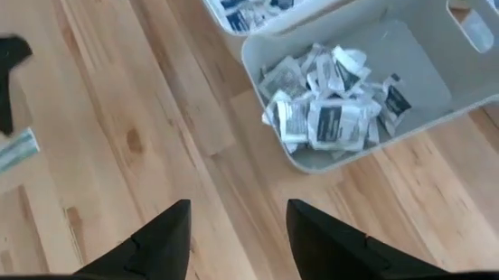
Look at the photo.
Do you need to move left to be aligned with the grey rectangular plastic tray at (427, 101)? Reply YES or NO.
=> NO.
I need to line up with the green-and-white strip packet. How far sideways in centimetres?
=> Left by 28.5 cm.
Depth estimate for the green-and-white strip packet, please. Report lengths in centimetres.
=> About 37.8 cm.
Find the gripper-frame vertical offset from the pointing axis to the grey rectangular plastic tray. Report lengths in centimetres.
=> Up by 0.7 cm.
I need the approach-axis distance from the fingertips to the grey rectangular plastic tray. Report lengths in centimetres.
=> About 20.5 cm.
